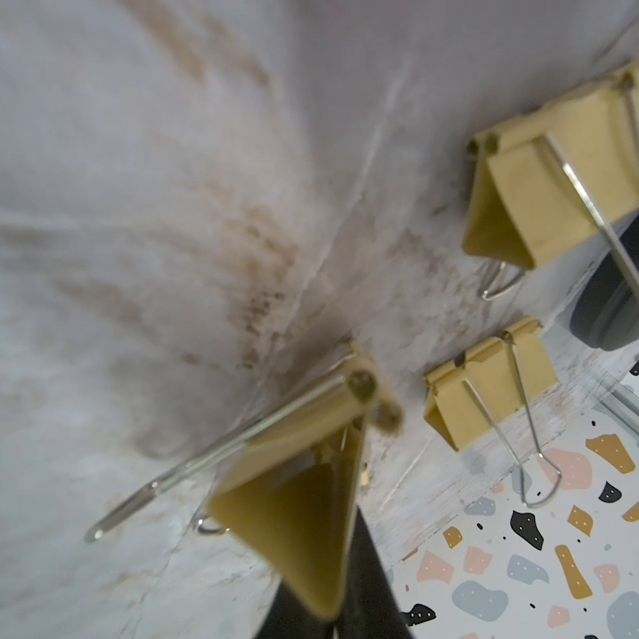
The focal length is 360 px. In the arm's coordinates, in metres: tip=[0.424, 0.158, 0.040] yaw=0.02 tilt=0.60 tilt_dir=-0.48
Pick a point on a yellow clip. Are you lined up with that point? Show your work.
Yellow clip: at (454, 414)
Spot straight below the gripper: (295, 441)
Offset right in the image: about 0.056 m
Offset up in the image: about -0.010 m, after correcting for the viewing angle (in raw pixels, the point is above the landing spot)
Image right, in the arm's axes = (cos(yaw), sin(yaw)) = (cos(0.02), sin(0.02)) = (1.000, 0.020)
Image up, in the arm's axes = (-sin(yaw), cos(yaw)) = (-0.020, 1.000)
Move = offset right * image right + offset up * image up = 0.056 * (1.000, 0.020) + (-0.010) * (-0.020, 1.000) = (0.056, -0.009) m
Goal = tip + move = (0.424, 0.158) + (0.056, -0.009) = (0.480, 0.149) m
Distance to move = sqrt(0.056^2 + (-0.009)^2) = 0.057 m
Lined up (within 0.02 m)? 0.057 >= 0.02, so no
